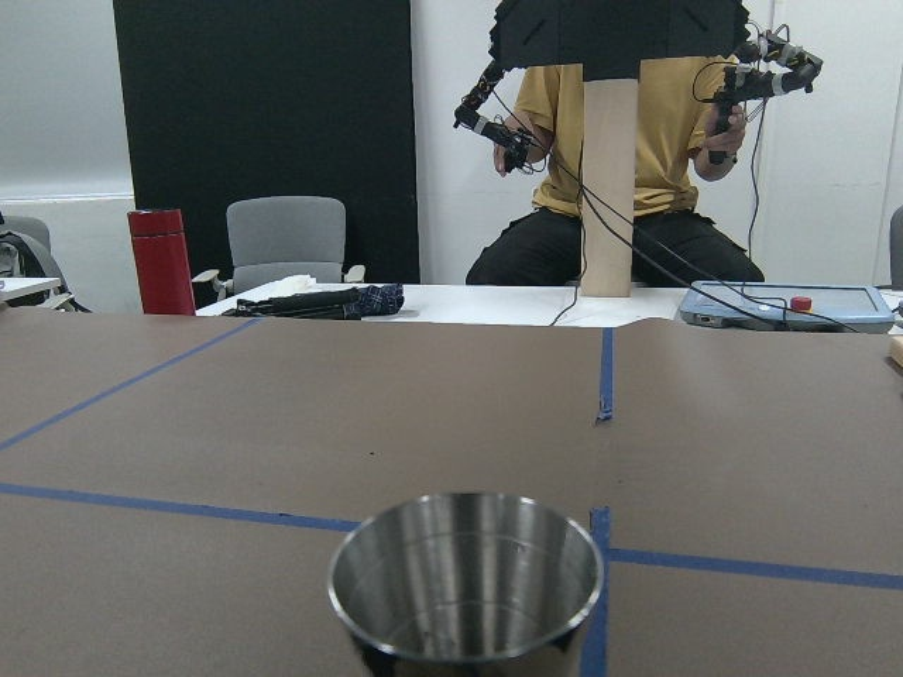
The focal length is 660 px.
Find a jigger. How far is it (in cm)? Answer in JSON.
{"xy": [453, 584], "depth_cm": 16.5}
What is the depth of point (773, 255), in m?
2.38
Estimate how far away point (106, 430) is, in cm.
47.5
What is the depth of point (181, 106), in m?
2.49
